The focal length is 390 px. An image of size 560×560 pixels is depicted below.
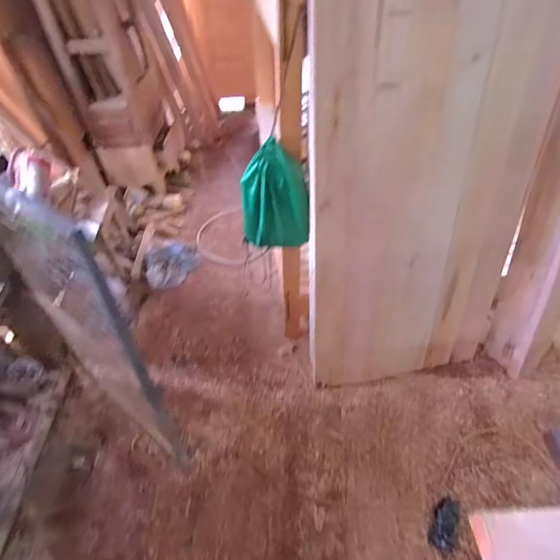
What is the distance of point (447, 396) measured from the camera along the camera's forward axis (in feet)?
5.39

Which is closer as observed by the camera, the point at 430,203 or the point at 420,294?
the point at 430,203

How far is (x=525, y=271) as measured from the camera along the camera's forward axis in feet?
4.81

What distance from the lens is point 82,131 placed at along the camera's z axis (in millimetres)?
2473

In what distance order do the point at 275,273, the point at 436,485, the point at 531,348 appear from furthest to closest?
the point at 275,273 → the point at 531,348 → the point at 436,485

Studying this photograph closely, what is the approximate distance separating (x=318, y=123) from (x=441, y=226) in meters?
0.55

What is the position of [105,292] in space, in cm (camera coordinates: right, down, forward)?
(-34.5, 2.5, 76.2)

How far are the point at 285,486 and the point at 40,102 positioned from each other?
2400 mm

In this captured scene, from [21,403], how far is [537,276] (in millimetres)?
1986

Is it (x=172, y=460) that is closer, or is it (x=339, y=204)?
(x=339, y=204)

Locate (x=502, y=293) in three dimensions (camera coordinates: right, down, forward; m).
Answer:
(0.916, 0.056, 1.595)

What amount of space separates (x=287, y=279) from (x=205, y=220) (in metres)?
1.18

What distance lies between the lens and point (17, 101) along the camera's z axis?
212.7 centimetres

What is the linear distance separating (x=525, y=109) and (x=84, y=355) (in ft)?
6.00

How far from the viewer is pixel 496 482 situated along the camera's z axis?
1427mm

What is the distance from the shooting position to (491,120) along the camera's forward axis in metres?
1.17

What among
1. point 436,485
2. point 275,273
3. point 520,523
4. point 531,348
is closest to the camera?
point 520,523

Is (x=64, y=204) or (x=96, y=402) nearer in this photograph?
(x=96, y=402)

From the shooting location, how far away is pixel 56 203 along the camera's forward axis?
1.89 m

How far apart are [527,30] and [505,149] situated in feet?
1.08

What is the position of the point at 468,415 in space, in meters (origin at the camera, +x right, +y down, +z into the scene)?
(0.771, 0.555, 1.585)

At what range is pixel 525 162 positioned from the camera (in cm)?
127.2

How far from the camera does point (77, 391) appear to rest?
1593 millimetres
